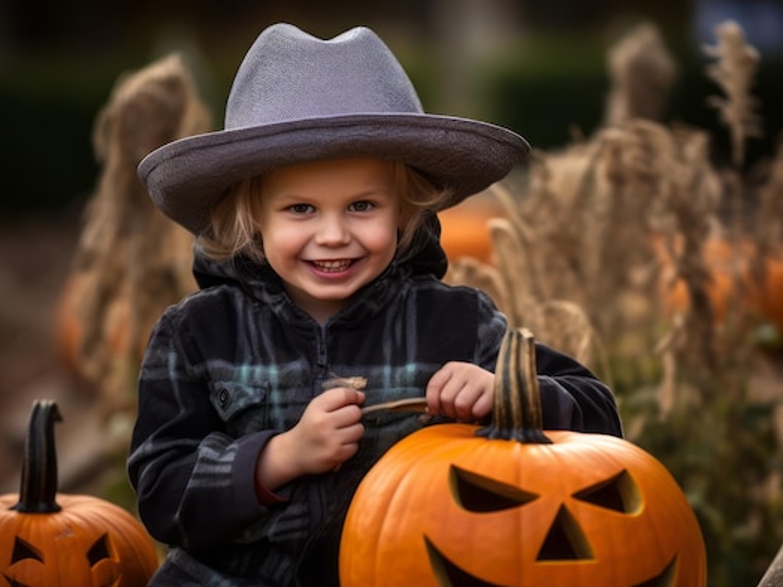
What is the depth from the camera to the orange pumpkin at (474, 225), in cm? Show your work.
Opposite edges: (485, 194), (485, 263)
Actual size parallel to the image plane ≈ 29.6 cm
Size in pixels = 263 − 194 = 69 px
Focal length ≈ 1590 px
Distance = focal length × actual size ÷ size in pixels = 1590 × 29.6 ÷ 69 = 682.1 cm
